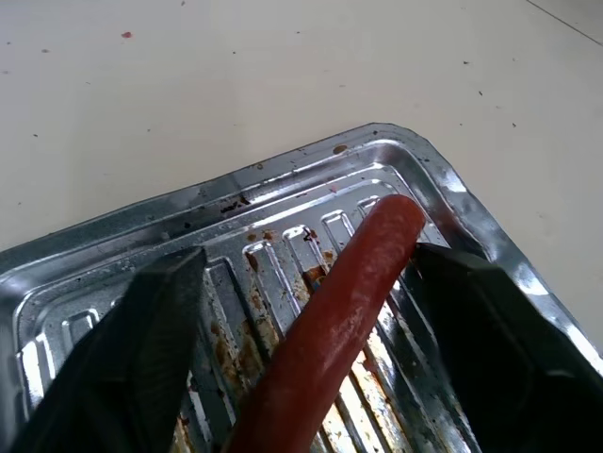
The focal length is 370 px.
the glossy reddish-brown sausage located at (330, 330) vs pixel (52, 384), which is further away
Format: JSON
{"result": "glossy reddish-brown sausage located at (330, 330)"}
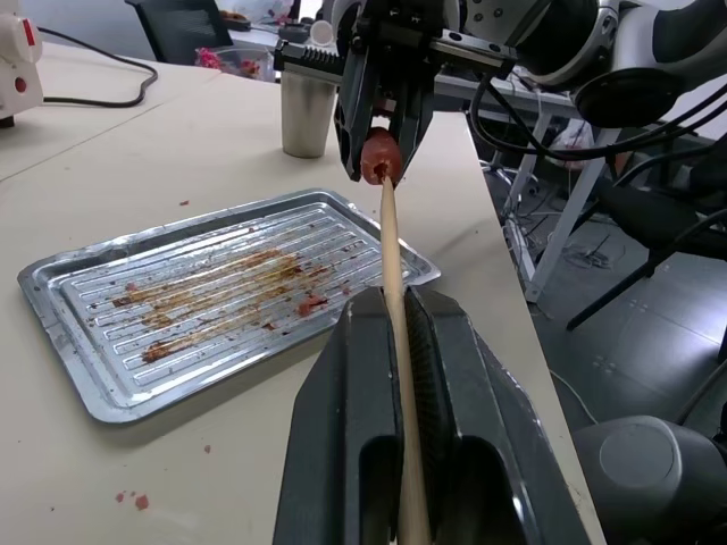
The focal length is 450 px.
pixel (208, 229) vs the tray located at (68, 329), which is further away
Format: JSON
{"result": "pixel (208, 229)"}
